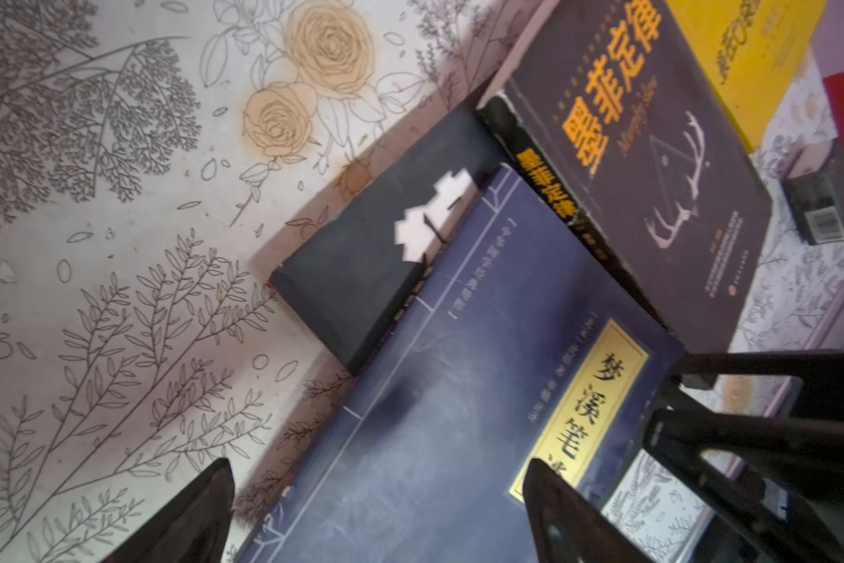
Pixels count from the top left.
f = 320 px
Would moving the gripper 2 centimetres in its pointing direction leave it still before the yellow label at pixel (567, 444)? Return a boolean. True
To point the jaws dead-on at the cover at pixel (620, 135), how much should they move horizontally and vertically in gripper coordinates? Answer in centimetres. Right 11.7 centimetres, then up 8.2 centimetres
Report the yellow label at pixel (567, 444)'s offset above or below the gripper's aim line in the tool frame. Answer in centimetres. Down 3.9 centimetres
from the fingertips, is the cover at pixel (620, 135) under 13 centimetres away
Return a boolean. False
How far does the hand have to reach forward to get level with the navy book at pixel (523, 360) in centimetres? 5.0 centimetres
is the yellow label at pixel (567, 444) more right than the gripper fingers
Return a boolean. True
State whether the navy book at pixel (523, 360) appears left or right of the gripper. Right
